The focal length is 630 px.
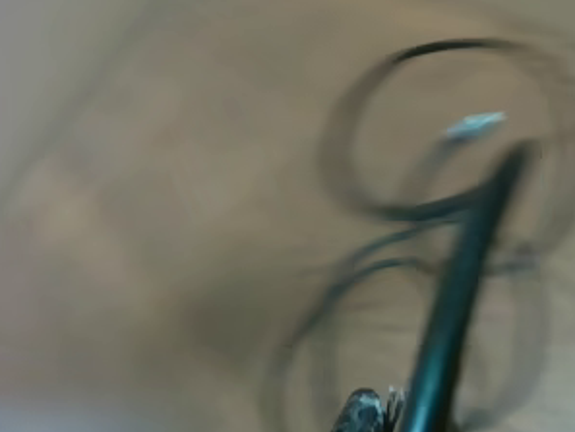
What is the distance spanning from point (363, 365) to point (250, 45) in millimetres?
407

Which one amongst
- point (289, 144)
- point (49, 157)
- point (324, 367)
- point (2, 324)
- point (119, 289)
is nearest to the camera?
point (324, 367)

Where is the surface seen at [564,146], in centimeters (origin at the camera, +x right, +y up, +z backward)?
(19.8, 5.0, -42.2)

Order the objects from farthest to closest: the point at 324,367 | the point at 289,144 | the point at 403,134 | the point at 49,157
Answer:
1. the point at 49,157
2. the point at 289,144
3. the point at 403,134
4. the point at 324,367

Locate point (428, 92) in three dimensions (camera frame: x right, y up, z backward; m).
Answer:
(0.121, 0.106, -0.524)

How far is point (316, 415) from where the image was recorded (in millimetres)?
460

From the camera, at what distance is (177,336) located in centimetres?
58.7

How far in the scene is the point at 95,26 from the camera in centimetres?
87.4

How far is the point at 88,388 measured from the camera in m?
0.63

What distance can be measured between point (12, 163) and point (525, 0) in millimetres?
700

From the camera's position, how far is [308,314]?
1.653 feet

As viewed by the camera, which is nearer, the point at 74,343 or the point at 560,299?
the point at 560,299

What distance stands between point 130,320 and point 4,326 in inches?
8.04

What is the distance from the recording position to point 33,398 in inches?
26.49

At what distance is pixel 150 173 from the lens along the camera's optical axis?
2.371 ft

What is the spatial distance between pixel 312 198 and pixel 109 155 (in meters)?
0.33

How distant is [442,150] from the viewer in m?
0.49

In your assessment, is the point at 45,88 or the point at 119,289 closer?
the point at 119,289

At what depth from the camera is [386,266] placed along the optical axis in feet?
1.56

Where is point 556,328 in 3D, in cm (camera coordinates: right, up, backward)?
(17.0, -7.2, -37.5)

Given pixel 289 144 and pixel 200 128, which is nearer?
pixel 289 144

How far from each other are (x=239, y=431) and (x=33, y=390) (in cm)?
27.6

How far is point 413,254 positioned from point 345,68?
0.22 m
